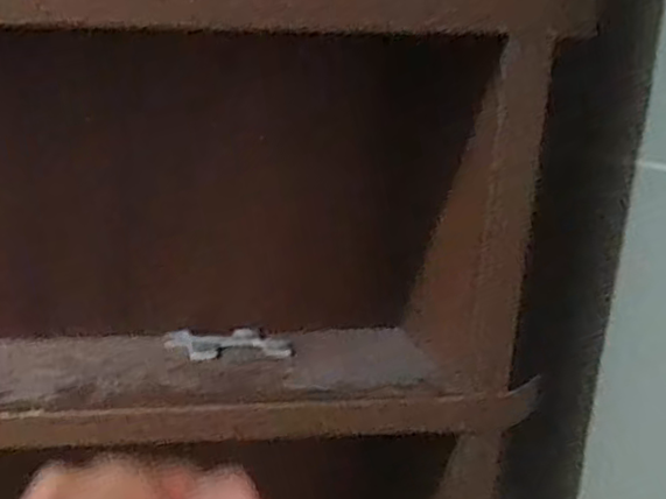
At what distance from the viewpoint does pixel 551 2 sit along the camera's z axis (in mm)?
382

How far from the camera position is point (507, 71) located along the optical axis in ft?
1.311

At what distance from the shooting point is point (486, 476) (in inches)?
17.63

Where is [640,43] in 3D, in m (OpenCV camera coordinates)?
(0.160, -0.106, 0.456)

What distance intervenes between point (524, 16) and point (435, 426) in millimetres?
205

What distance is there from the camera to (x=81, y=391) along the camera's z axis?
0.413 metres

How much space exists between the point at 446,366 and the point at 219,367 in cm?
13.3

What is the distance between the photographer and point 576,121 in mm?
503

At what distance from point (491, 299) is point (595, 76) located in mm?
154

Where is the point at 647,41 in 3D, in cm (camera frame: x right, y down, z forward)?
(16.2, -10.6, 45.1)

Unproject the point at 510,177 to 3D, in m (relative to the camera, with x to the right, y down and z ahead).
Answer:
(0.086, -0.034, 0.411)

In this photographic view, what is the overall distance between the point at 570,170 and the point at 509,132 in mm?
115

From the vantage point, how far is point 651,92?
17.59 inches

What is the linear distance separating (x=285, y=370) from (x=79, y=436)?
0.136m

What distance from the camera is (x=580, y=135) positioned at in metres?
0.500

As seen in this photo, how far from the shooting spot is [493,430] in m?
0.439

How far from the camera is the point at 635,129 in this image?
45.8 centimetres

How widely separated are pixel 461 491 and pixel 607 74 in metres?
0.252
